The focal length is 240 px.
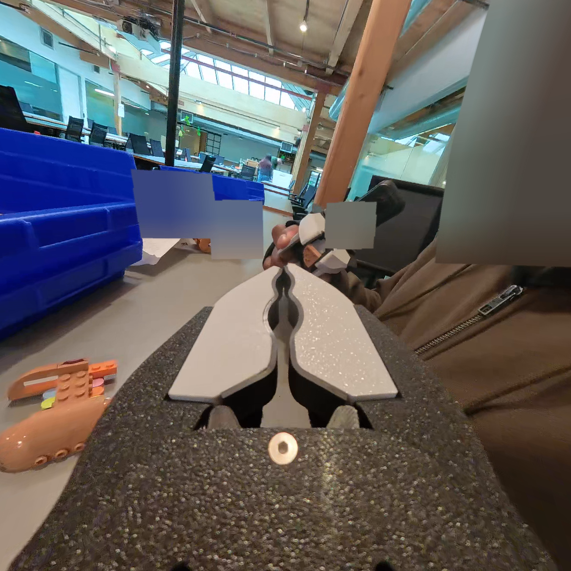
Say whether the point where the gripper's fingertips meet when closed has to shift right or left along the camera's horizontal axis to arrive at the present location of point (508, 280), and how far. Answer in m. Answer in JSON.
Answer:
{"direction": "right", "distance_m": 0.202}

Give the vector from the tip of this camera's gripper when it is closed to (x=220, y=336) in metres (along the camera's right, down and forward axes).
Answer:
(-0.021, 0.027, -0.062)

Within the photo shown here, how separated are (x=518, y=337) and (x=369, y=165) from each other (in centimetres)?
538.2

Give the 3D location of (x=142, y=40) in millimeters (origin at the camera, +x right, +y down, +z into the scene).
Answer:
(-2659, -4566, 4466)

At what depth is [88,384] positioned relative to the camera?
0.166m

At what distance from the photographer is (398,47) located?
13.147 ft

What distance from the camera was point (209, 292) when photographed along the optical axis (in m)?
0.346

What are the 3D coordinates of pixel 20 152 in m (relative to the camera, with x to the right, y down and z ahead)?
(-0.305, -0.153, 0.275)

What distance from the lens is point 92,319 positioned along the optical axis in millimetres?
238

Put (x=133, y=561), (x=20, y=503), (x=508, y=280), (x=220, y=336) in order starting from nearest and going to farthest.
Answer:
(x=133, y=561) < (x=220, y=336) < (x=20, y=503) < (x=508, y=280)

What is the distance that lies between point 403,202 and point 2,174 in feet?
1.582

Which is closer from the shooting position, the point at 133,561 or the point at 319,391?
the point at 133,561

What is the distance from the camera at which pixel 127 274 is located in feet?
1.089

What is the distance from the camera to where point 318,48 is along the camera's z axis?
4.790 metres

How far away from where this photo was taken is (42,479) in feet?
0.415

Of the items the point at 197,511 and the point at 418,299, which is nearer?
the point at 197,511

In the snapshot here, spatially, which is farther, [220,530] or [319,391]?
[319,391]

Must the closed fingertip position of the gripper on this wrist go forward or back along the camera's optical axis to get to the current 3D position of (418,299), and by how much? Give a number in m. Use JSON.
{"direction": "forward", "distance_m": 0.136}

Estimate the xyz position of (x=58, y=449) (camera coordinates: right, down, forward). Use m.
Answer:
(-0.127, 0.091, 0.134)

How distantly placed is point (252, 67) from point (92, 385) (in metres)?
6.710

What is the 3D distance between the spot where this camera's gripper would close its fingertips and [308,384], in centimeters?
8.5

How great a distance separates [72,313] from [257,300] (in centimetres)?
24.7

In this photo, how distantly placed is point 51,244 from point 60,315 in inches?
3.29

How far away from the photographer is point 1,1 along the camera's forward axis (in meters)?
4.496

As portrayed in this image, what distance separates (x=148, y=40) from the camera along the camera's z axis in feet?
14.801

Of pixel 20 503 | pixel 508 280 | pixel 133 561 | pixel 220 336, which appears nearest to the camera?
pixel 133 561

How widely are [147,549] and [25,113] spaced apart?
6.637m
